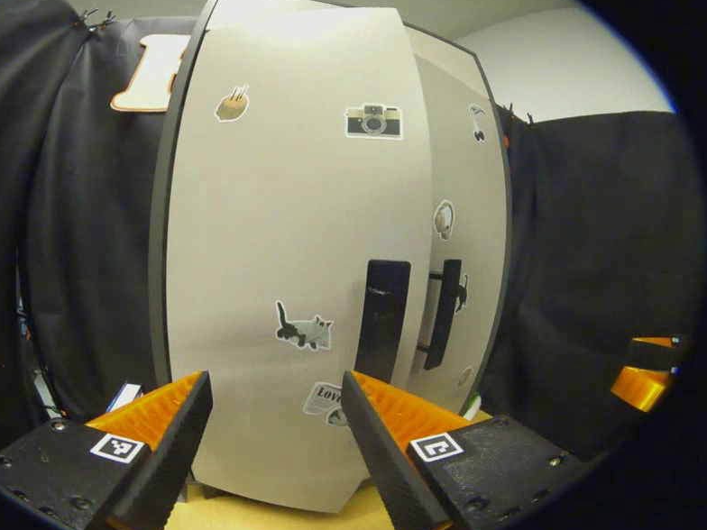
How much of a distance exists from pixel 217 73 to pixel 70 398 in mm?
928

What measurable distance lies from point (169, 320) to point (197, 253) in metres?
0.089

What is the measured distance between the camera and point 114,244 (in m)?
0.502

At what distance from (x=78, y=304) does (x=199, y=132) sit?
2.015 ft

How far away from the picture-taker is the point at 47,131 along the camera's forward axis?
30.4cm

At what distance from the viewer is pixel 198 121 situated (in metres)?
0.233

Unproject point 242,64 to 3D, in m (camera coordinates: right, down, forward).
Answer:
(-0.105, -0.255, 0.229)

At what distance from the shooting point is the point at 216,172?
240 mm

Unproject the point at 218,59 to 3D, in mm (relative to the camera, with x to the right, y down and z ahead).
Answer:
(-136, -273, 226)

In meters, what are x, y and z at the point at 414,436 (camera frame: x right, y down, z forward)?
(0.027, 0.071, 0.088)

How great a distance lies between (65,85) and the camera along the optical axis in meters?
0.299

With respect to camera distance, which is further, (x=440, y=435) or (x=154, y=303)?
(x=154, y=303)

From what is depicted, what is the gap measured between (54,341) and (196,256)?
2.014 ft

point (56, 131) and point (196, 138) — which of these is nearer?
point (196, 138)

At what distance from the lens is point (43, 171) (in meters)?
0.329

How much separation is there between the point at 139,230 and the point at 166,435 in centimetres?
65.4

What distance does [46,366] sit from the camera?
36.5cm

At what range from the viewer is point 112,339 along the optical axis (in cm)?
51.7

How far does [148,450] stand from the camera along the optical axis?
5.3 centimetres

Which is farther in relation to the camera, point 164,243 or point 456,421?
point 164,243

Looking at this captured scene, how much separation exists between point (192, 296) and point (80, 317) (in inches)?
21.76

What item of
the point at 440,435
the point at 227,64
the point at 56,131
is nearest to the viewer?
the point at 440,435

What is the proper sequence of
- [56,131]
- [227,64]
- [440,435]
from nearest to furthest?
[440,435], [227,64], [56,131]
